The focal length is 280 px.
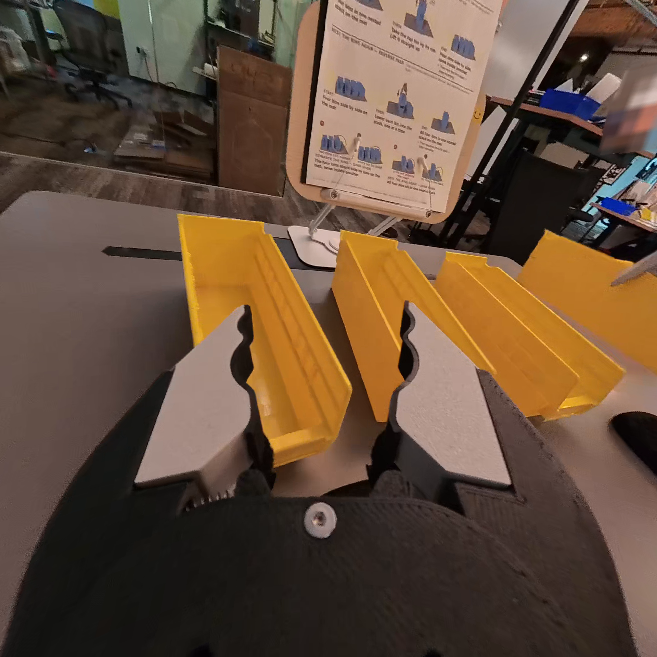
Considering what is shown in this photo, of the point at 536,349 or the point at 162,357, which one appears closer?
the point at 162,357

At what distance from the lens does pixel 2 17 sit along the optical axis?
3.003 m

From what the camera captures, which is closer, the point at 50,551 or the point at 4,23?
the point at 50,551

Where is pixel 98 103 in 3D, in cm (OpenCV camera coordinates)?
(-288.0, -281.2, 344.5)

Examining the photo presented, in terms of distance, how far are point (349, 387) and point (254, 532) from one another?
16.6cm

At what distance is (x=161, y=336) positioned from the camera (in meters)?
0.322

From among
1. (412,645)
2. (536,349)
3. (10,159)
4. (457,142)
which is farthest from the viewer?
(10,159)

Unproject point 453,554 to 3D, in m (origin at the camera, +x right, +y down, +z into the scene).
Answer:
(0.021, 0.038, 0.046)

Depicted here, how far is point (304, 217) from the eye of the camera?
2.557 meters

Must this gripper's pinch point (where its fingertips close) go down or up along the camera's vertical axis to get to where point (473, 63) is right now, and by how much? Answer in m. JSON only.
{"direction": "up", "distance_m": 0.411}

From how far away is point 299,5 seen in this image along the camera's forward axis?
4436 millimetres

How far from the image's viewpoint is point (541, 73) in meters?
4.253

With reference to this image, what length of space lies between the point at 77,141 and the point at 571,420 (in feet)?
12.423

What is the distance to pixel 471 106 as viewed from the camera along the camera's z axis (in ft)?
1.532

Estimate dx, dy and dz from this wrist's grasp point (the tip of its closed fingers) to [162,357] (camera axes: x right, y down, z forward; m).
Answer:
(-0.181, 0.046, 0.149)

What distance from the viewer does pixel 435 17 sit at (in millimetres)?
399

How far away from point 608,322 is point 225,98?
2.725m

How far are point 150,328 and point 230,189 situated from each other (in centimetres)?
268.9

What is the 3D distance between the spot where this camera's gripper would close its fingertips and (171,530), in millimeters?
118

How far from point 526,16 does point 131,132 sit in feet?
17.539

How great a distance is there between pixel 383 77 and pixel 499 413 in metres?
0.513

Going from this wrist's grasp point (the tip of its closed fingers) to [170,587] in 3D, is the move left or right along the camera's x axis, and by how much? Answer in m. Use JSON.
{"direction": "left", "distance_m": 0.024}

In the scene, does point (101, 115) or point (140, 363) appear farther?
point (101, 115)

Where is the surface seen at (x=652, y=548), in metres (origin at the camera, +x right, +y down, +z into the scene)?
(0.349, 0.238, 0.298)

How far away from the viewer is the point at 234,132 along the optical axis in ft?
7.468

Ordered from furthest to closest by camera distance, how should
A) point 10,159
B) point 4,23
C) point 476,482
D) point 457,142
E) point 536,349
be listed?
point 4,23, point 10,159, point 457,142, point 536,349, point 476,482

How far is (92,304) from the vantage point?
0.327 metres
